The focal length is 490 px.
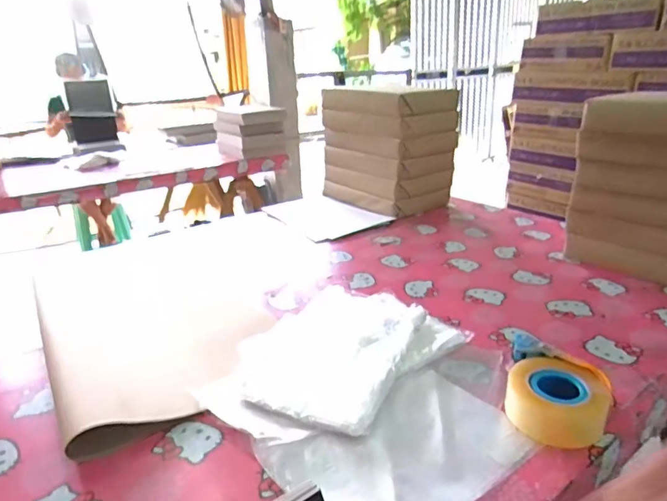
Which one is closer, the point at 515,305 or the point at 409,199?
the point at 515,305

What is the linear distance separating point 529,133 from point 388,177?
1.011 m

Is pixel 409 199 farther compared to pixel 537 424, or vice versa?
pixel 409 199

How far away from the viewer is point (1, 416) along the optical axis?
0.712 m

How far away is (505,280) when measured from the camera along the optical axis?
42.05 inches

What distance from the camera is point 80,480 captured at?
1.949 feet

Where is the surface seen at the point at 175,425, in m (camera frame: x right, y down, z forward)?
(-0.218, 0.242, 0.672)

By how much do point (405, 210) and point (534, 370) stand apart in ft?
2.739

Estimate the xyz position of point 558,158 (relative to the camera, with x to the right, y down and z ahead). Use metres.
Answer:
(0.954, -0.391, 2.062)

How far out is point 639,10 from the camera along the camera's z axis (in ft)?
5.877

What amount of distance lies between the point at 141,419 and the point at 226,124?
6.478 feet

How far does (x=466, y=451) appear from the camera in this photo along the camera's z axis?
62.2 cm

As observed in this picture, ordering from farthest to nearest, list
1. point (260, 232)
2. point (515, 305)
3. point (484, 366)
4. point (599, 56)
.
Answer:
point (599, 56), point (260, 232), point (515, 305), point (484, 366)

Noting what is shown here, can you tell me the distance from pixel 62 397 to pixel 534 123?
201.4 cm

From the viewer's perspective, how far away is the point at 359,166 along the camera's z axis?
154.3cm

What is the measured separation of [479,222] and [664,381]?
784mm

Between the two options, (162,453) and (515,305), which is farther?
(515,305)

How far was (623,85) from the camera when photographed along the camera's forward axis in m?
1.795

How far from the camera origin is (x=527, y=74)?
2069 mm

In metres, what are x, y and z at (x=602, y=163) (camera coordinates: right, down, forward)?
(0.595, -0.191, 1.075)

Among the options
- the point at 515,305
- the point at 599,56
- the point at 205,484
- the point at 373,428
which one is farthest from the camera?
the point at 599,56

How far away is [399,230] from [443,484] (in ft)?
2.953

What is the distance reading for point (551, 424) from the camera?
0.621 m
